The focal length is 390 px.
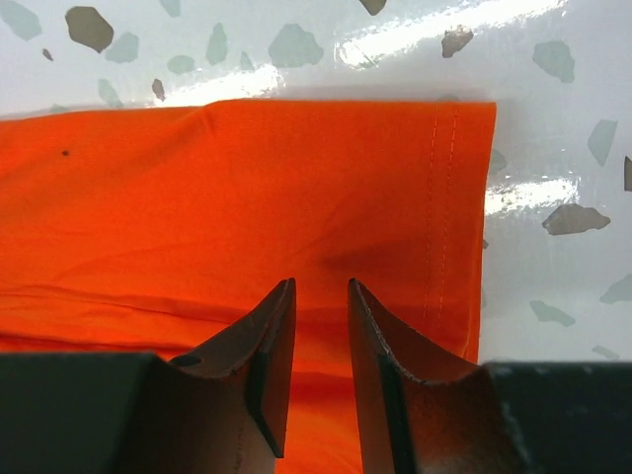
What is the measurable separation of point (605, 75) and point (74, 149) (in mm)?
197

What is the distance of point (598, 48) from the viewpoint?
0.389 feet

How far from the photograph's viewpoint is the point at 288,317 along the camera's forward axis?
0.397ft

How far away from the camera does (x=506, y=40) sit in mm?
124

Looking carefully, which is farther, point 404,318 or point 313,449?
point 313,449

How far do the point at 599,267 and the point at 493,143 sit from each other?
0.204 feet

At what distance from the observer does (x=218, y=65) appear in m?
0.148

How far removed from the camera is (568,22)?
4.64 inches

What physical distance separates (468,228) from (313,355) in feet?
0.294

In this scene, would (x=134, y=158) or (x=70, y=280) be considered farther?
(x=70, y=280)

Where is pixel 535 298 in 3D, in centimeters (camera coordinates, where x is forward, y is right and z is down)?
(15.3, 8.4, 2.2)

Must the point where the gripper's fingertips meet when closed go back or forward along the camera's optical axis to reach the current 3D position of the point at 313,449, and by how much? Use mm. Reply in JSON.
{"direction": "forward", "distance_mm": 58}

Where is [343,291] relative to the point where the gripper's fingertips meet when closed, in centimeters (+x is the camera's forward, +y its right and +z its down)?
(1.8, 1.0, 0.3)

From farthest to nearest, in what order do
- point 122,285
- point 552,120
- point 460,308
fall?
point 122,285, point 460,308, point 552,120

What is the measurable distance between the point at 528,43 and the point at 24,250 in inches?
9.51

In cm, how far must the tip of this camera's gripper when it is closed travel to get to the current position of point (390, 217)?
3.8

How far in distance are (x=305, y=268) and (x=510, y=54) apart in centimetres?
10.8

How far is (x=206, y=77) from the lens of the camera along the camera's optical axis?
15.0 centimetres

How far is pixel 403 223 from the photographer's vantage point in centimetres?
14.7

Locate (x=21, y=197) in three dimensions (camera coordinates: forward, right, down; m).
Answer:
(0.179, -0.141, -0.021)

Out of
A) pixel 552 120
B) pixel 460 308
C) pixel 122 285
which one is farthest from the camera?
pixel 122 285

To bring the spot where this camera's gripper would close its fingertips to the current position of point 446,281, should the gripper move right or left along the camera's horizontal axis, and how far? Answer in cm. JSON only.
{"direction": "right", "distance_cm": 4.9}

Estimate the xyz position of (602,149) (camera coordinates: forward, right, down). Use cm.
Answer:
(12.9, 9.3, -3.1)

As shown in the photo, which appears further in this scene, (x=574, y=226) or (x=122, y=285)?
(x=122, y=285)

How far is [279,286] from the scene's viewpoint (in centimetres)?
13.5

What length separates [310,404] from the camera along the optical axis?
0.588 ft

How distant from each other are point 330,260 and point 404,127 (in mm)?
61
